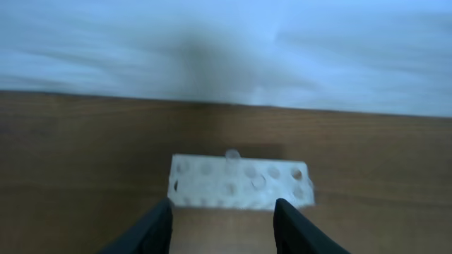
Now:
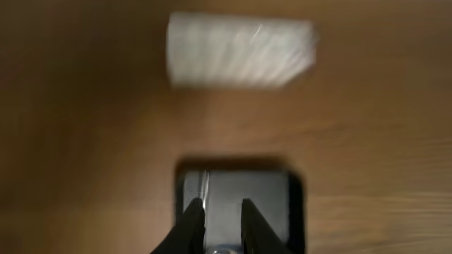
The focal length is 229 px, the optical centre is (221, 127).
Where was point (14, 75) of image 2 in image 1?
[20, 199]
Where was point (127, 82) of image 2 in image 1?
[126, 207]
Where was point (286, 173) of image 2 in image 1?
out of view
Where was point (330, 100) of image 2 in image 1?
[341, 230]
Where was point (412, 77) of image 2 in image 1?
[431, 204]
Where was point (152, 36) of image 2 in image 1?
[157, 161]
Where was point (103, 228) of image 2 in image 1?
out of view
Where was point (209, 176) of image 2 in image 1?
out of view
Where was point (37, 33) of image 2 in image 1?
[54, 158]
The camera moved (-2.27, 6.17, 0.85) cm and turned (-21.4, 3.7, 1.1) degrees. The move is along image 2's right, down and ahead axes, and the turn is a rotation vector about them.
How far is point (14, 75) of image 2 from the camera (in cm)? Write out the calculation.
Match in image 1: (20, 199)
Lens distortion: small
Corrected for the turn = (20, 199) rotated by (21.4, -3.7, -1.1) degrees = (4, 117)
Parallax in y = 117 - 75 = 42 px
Pixels from centre = 117 - 127 = -10 px
Depth = (focal length × move down - pixels from centre × move ahead) / parallax = (229 × 6.17 - (-10) × 0.85) / 42 = (1412.93 - (-8.5)) / 42 = 1421.43 / 42 = 33.8 cm
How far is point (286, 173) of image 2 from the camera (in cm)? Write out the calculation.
Match in image 1: out of view, so can't triangulate
Estimated depth ≈ 36.5 cm
